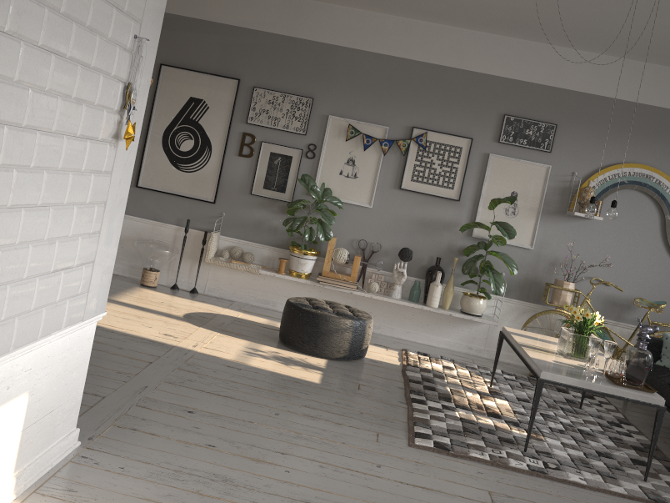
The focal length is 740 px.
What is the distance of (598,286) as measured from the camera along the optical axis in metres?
6.99

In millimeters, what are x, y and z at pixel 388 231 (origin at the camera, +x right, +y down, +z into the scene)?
(514, -194, 7084)

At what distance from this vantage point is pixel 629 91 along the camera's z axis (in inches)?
269

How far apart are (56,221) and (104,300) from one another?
73 centimetres

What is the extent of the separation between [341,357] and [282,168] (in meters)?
2.19

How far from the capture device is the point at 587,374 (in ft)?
15.0

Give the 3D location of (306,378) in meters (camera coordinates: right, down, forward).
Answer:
(-0.20, 0.85, 5.06)

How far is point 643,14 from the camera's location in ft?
17.6

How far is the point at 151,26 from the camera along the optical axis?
2929mm

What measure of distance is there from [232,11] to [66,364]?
16.2 feet

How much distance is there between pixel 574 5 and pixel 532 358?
268 centimetres

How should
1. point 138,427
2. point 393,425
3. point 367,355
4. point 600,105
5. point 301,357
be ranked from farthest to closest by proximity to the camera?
point 600,105 → point 367,355 → point 301,357 → point 393,425 → point 138,427

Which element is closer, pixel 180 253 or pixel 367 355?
pixel 367 355

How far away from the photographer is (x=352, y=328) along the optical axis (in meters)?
5.69

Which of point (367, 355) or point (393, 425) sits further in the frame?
point (367, 355)

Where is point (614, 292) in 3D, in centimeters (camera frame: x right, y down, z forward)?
(260, 38, 699)

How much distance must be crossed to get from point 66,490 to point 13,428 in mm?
386

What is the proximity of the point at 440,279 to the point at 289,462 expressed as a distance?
351 centimetres

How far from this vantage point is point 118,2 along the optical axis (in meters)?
2.56

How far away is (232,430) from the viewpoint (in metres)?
3.82

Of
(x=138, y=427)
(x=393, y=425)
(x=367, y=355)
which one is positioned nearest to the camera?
(x=138, y=427)

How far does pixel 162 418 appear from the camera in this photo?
3.76 meters

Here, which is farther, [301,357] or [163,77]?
[163,77]
